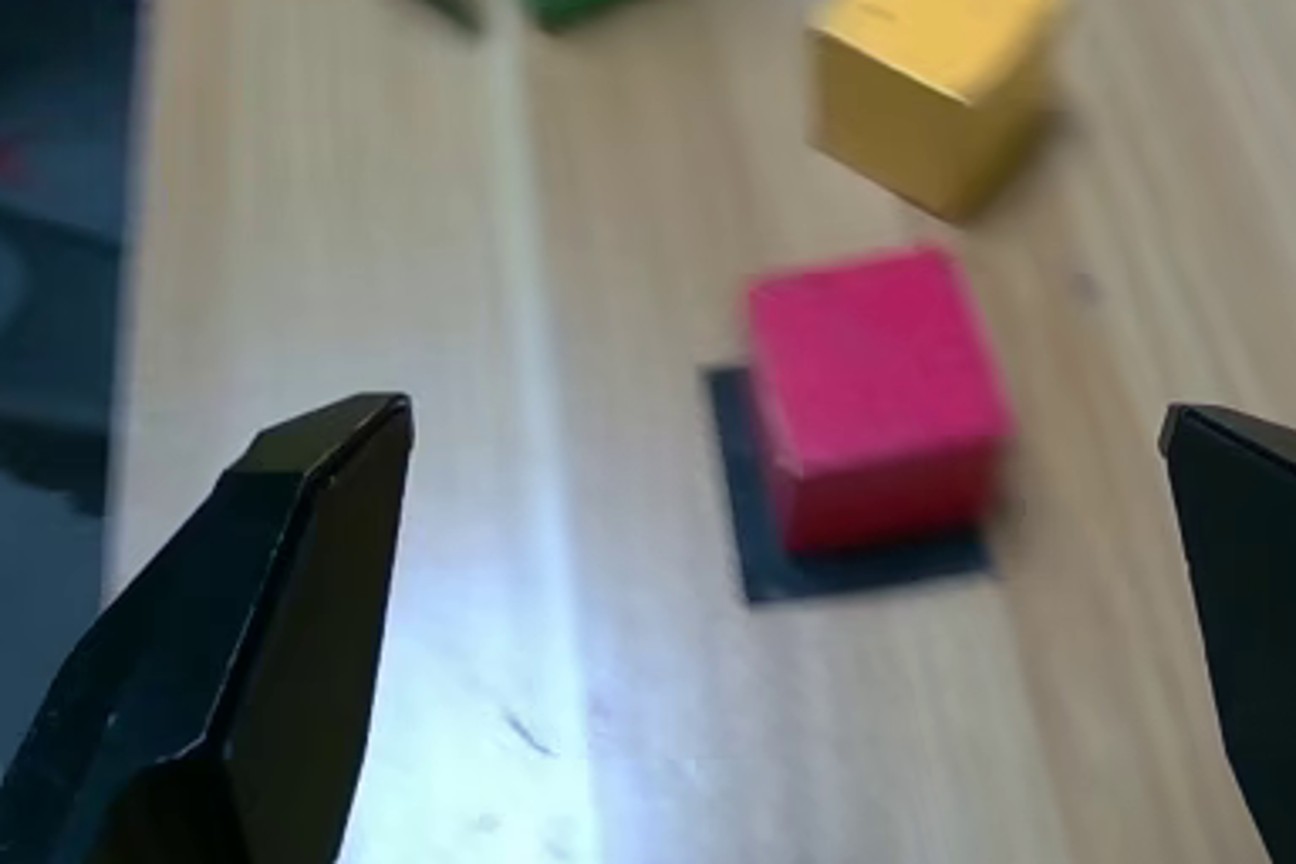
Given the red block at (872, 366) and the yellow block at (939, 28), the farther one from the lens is the yellow block.
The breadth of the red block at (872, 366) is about 43 mm.
